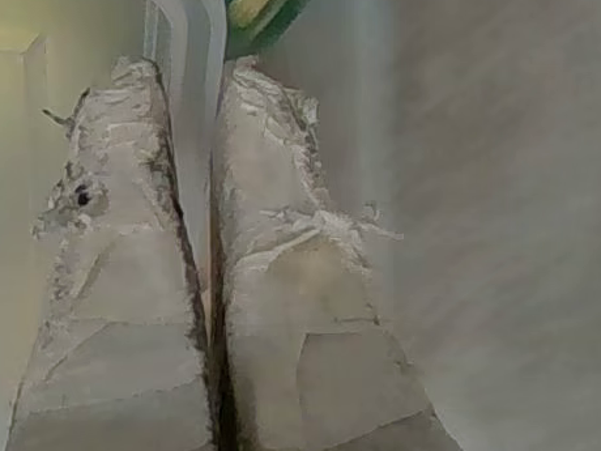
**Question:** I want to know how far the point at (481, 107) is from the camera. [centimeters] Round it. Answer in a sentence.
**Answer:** The point at (481, 107) lies at roughly 28 cm from the camera.

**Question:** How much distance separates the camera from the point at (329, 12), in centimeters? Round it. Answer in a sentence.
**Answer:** Along the camera's viewing axis, the point at (329, 12) is 26 cm out.

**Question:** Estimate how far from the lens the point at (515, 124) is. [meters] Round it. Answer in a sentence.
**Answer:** The z-distance from the camera to the point at (515, 124) is 0.29 m.

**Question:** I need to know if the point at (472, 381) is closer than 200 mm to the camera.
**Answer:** nope

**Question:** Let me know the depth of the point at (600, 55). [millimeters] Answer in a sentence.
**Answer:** In camera coordinates, the point at (600, 55) has a depth of 279 mm.

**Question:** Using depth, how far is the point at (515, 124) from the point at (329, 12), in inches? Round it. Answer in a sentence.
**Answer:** Taking depth into account, the point at (515, 124) and the point at (329, 12) are 3 in apart.

